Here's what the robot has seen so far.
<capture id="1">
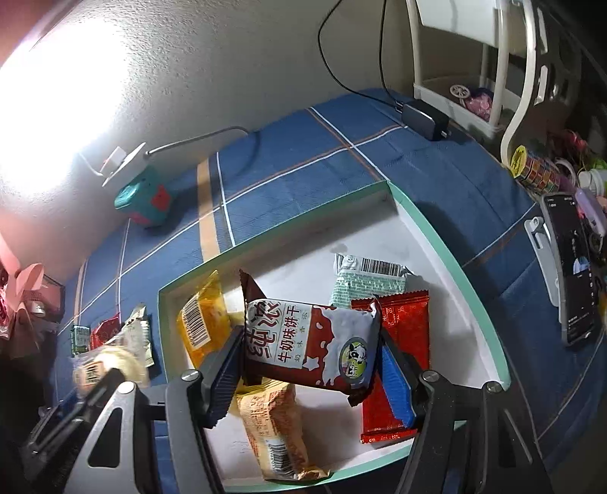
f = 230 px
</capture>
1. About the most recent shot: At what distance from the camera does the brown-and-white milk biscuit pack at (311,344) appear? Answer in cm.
10.1 centimetres.
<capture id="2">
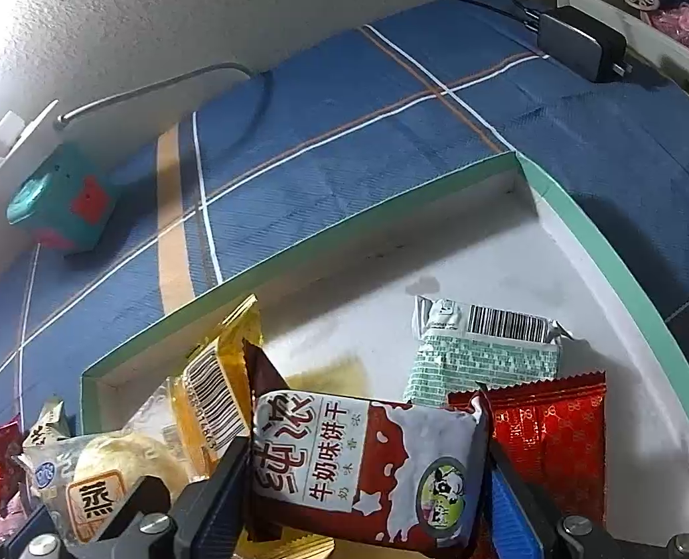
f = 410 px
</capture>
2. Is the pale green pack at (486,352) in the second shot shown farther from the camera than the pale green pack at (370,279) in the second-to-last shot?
Nope.
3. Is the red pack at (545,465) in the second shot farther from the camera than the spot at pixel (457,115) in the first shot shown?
Nope.
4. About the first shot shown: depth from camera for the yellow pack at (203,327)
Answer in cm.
17.8 centimetres.
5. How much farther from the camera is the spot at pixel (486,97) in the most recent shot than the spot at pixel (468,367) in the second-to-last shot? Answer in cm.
11.3 centimetres.
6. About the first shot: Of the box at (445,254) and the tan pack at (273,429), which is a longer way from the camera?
The box.
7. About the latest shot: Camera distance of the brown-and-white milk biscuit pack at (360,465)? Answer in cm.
9.6 centimetres.
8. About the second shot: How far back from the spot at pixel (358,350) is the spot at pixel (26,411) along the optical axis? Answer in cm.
6.4 centimetres.
